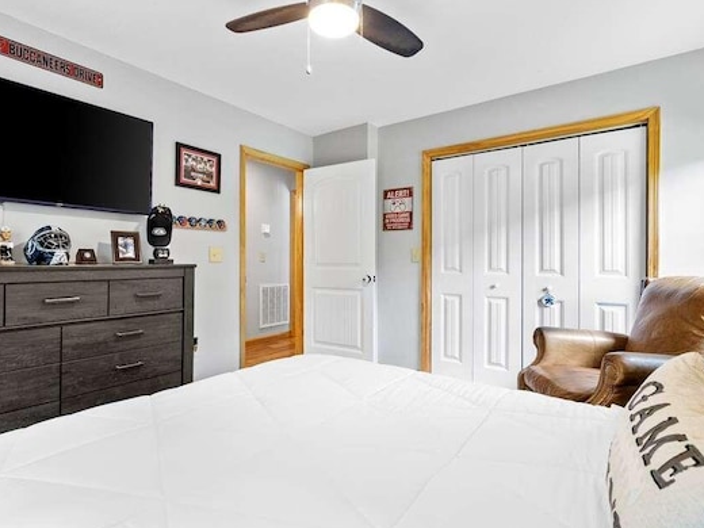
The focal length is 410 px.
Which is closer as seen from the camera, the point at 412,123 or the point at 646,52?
the point at 646,52

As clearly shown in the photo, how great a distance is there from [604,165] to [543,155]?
394mm

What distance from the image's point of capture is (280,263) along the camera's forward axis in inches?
223

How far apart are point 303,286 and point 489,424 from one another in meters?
3.04

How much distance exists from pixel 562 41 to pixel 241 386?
101 inches

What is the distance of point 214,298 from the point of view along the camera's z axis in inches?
124

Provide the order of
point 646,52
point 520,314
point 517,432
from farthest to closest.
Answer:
point 520,314 → point 646,52 → point 517,432

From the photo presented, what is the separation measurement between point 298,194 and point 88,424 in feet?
10.9

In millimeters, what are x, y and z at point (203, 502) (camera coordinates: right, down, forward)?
(-262, 420, 712)

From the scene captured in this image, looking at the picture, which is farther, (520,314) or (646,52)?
(520,314)

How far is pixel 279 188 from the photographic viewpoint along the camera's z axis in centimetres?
565

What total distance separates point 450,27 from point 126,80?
201 centimetres

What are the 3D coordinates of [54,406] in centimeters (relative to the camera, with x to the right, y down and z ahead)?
(-139, 66, 183)

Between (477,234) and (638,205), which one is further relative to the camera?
(477,234)

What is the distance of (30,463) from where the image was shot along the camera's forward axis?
2.65 ft

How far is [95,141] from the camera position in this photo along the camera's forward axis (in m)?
2.35

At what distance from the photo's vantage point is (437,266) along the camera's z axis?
360 cm

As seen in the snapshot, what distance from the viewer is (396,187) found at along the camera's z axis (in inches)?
150

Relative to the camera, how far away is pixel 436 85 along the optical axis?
3.04m

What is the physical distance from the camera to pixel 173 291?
241cm

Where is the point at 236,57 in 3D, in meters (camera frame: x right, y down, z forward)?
(-0.73, -1.30, 2.55)

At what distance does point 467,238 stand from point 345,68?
1.64m

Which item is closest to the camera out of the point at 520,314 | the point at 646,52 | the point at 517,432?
the point at 517,432
